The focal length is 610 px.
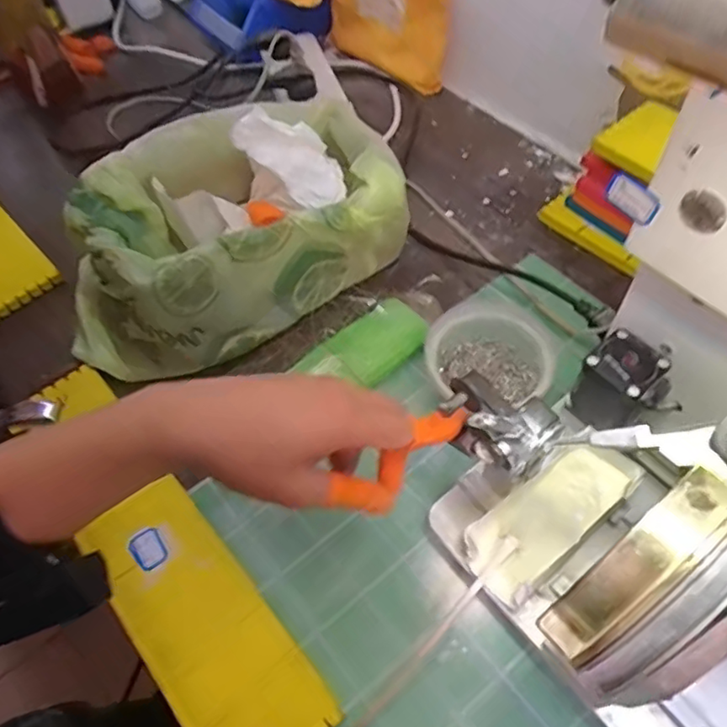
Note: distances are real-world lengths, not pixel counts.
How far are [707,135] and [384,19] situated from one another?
0.56 m

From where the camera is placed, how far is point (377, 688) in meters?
0.39

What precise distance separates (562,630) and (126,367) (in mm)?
407

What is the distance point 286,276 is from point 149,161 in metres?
0.15

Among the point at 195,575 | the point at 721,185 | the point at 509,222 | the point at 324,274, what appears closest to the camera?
the point at 721,185

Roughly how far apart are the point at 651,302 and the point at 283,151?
0.33 m

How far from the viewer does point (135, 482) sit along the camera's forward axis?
333 mm

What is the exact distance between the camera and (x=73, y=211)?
0.49 m

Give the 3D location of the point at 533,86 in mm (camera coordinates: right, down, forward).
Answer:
(188, -306, 669)

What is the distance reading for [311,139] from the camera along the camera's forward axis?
537 mm

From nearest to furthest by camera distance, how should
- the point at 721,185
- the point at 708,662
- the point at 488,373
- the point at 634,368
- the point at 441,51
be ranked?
the point at 708,662, the point at 721,185, the point at 634,368, the point at 488,373, the point at 441,51

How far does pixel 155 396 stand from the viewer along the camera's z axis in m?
0.32

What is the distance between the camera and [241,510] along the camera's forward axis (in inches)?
17.92

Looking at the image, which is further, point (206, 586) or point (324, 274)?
point (324, 274)

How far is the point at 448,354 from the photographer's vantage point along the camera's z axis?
49.8 centimetres

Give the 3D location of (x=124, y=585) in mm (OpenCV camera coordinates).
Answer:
(-167, 155, 424)

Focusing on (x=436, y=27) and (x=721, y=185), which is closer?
(x=721, y=185)

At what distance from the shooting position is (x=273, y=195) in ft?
1.82

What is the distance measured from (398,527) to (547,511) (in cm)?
10.7

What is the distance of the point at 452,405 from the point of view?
357mm

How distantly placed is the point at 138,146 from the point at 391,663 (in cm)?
44.7

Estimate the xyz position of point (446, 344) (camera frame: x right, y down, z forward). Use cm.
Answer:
(6.8, -1.5, 49.5)

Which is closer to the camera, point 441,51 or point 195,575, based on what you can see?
point 195,575
